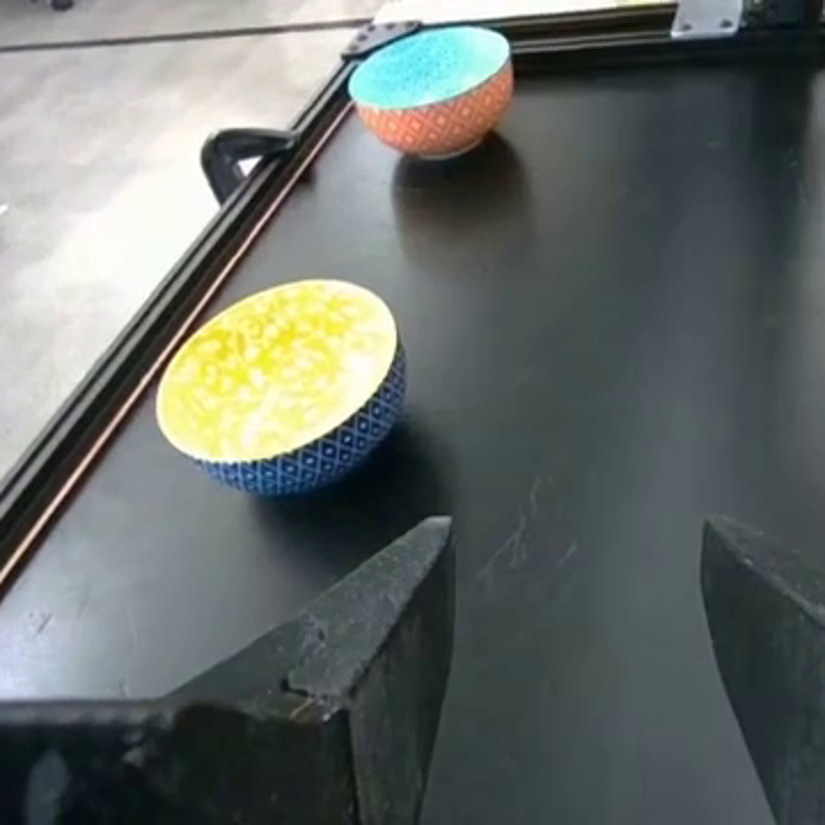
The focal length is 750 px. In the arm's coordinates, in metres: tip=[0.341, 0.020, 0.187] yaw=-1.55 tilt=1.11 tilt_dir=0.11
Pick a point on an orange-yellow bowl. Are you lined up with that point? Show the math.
Orange-yellow bowl: pixel (280, 381)
Where the gripper would land, going straight down: below the image
Gap right in the image ≈ -0.169 m
Gap up in the image ≈ 0.234 m
Image right, in the arm's axes = (cos(yaw), sin(yaw)) = (cos(-1.55), sin(-1.55)) = (0.021, -1.000)
Image up, in the arm's axes = (-sin(yaw), cos(yaw)) = (1.000, 0.021)
Move = gap right × image right + gap up × image up = -0.169 × (0.021, -1.000) + 0.234 × (1.000, 0.021) = (0.230, 0.174) m
Goal = tip + move = (0.341, 0.020) + (0.230, 0.174) = (0.571, 0.194) m
Distance to move = √(0.230² + 0.174²) = 0.288 m
Lined up (within 0.02 m)? 0.288 ≥ 0.02, so no
